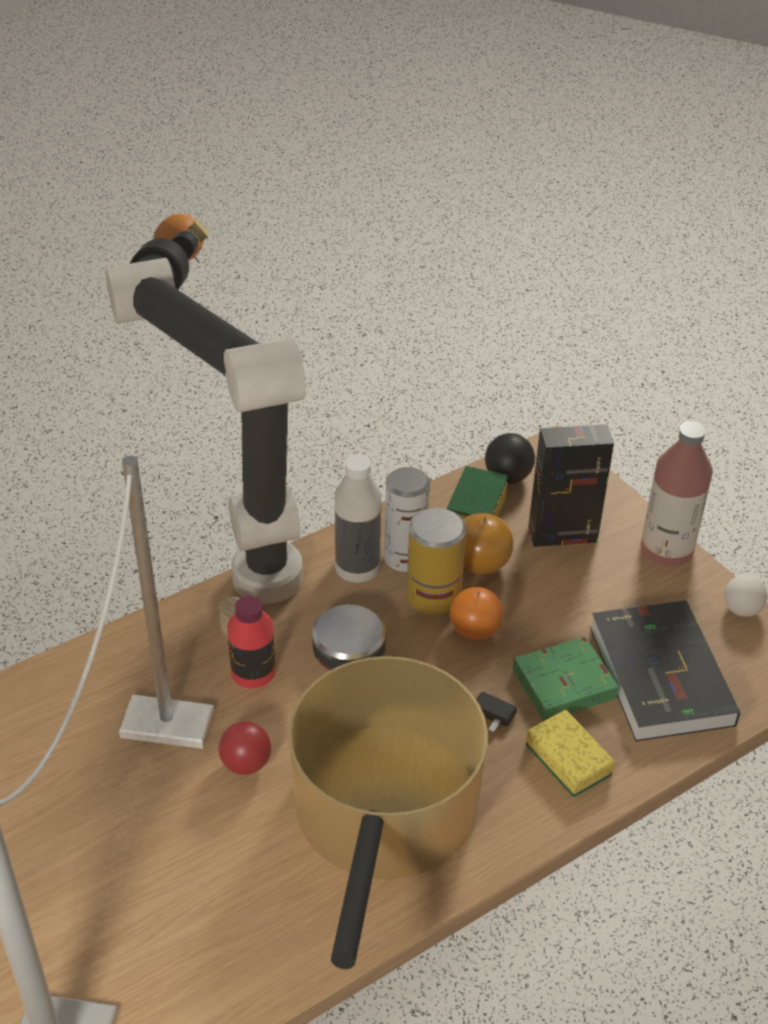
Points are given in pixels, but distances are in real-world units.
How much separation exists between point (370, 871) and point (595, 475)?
619 mm

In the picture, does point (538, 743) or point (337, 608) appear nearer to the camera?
point (538, 743)

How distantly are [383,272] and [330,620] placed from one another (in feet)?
6.603

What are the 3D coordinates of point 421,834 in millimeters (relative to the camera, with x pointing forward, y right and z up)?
(1364, 37, -315)

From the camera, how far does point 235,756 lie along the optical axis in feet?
4.811

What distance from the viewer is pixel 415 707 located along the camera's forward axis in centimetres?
151.9

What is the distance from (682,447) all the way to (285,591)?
0.501 metres

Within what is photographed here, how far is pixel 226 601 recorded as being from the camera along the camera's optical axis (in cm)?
163.6

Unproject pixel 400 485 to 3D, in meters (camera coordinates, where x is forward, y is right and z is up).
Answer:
(1.646, 0.019, 0.031)

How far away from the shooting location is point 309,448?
2.999 meters

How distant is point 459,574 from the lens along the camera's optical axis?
164.5 cm

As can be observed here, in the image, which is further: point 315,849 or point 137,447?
point 137,447

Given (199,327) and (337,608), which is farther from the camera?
(337,608)

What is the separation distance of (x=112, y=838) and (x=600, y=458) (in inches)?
27.98

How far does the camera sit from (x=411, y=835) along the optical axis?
4.463 ft

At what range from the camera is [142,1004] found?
4.297 feet

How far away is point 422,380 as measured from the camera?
3.179m

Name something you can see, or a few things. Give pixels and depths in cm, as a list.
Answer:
- bottle (357, 522): 164.6 cm
- ball (244, 748): 146.6 cm
